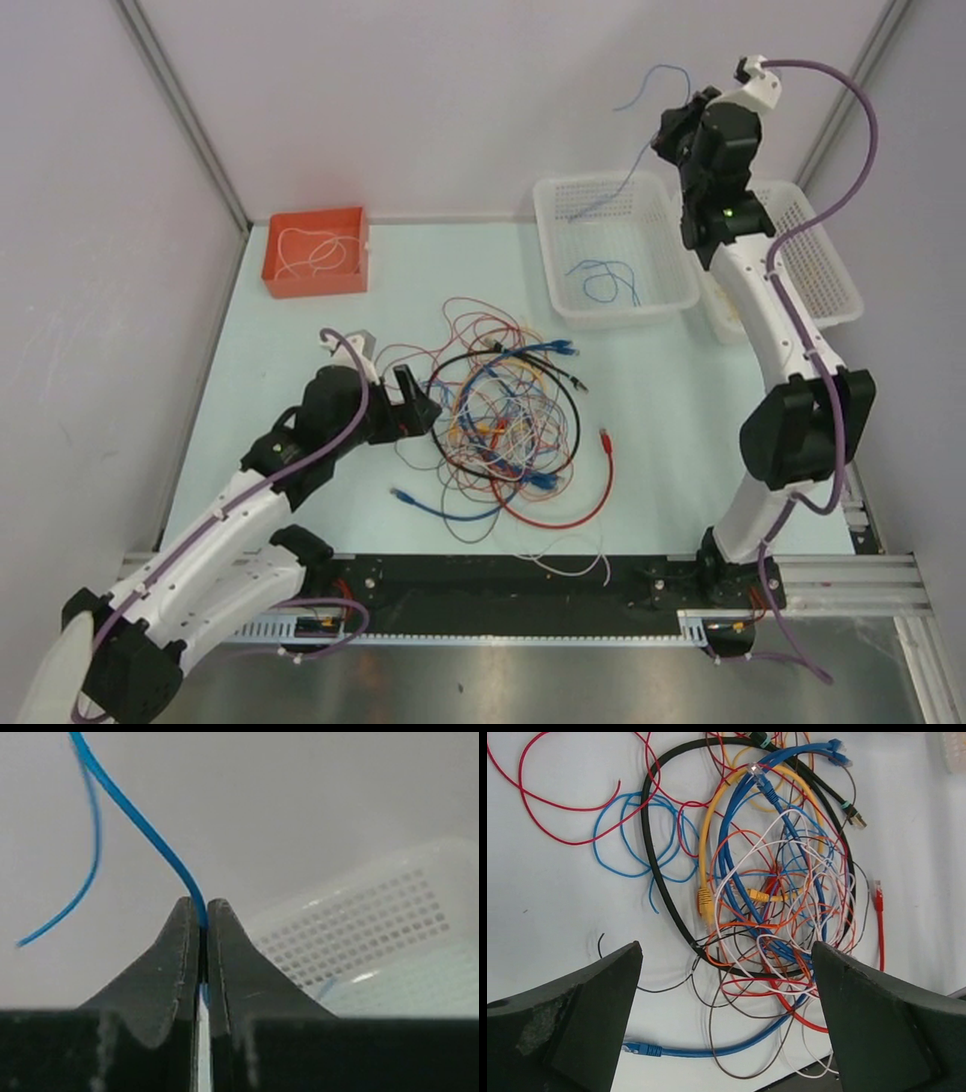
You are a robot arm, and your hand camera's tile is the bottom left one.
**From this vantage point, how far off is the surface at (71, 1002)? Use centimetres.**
64.1 cm

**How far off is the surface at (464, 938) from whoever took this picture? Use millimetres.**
526 mm

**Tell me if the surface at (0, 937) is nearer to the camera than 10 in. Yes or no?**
no

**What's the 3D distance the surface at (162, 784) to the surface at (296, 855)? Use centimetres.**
13.2 cm

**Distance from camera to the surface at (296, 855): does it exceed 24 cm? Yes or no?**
yes

